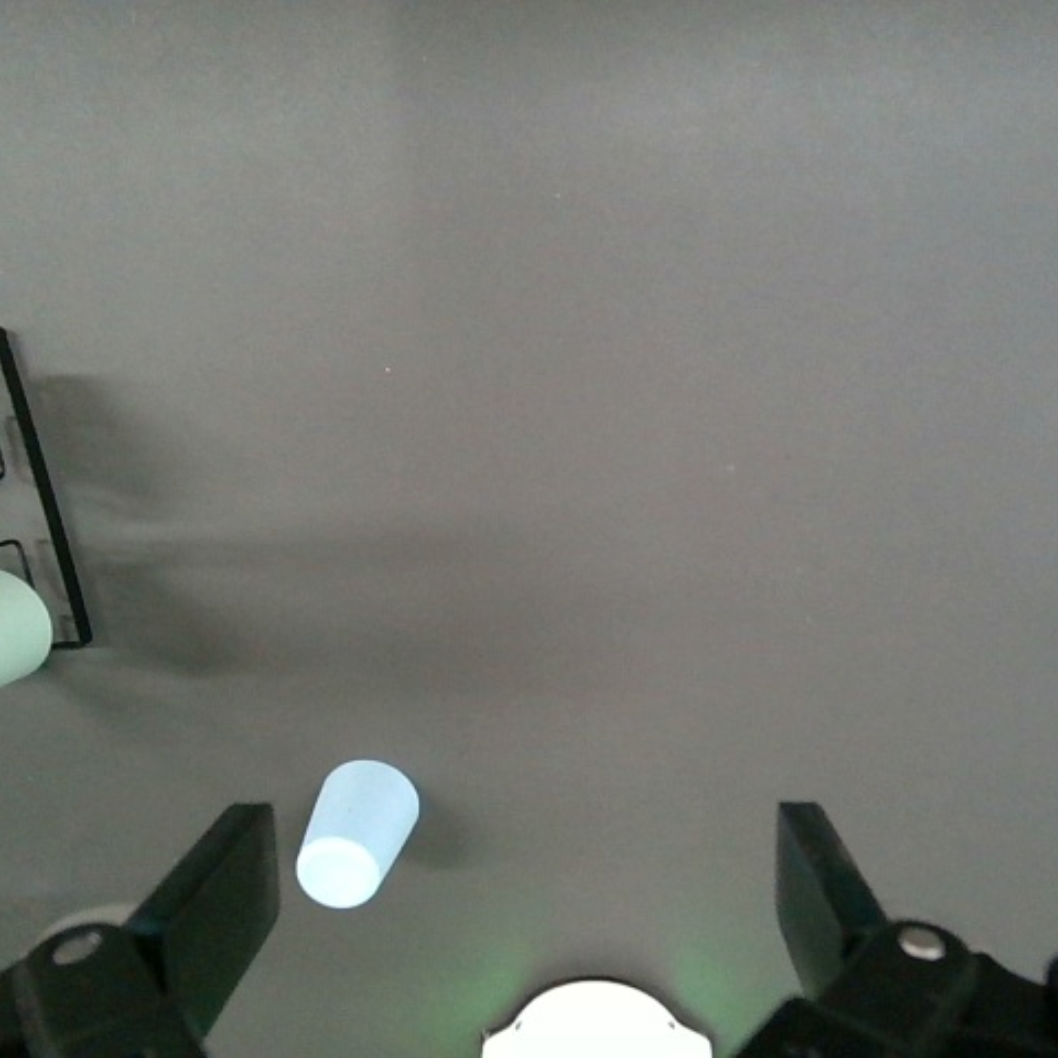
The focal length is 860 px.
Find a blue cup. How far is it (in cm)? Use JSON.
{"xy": [358, 834], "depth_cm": 57.6}
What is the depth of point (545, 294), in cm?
53.4
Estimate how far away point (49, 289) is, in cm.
54.5
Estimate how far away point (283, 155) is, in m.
0.515
